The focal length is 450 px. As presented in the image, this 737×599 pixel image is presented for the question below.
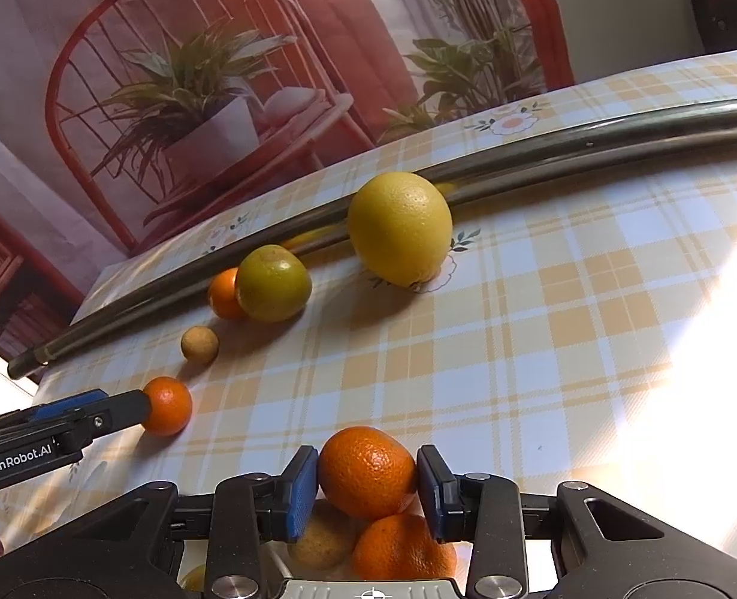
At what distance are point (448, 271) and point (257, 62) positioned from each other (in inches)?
20.35

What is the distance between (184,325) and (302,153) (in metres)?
0.418

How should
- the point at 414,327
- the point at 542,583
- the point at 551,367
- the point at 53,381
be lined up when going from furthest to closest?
the point at 53,381 → the point at 414,327 → the point at 551,367 → the point at 542,583

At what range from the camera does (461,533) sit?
0.092m

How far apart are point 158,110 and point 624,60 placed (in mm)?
1183

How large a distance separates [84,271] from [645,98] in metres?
0.739

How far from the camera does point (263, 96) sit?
1.995ft

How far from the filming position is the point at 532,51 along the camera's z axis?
0.738 metres

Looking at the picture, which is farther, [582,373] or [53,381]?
[53,381]

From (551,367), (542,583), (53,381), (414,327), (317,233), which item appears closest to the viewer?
(542,583)

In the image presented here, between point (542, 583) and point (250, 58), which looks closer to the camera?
point (542, 583)

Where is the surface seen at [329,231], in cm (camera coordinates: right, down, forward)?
(-2.5, -4.4, 29.1)

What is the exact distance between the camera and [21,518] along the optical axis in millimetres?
289

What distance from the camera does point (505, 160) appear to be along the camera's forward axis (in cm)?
24.6

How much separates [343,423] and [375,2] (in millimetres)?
668

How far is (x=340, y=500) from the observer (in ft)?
0.420

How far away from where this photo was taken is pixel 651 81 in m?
0.288

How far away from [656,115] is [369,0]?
0.558 meters

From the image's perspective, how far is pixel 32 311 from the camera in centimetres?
57.5

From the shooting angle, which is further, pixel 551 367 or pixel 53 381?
pixel 53 381

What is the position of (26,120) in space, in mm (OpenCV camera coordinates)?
(-475, -270, 457)

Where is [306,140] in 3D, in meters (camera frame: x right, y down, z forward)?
(-0.096, -0.251, 0.668)

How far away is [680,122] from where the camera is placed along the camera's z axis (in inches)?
7.90
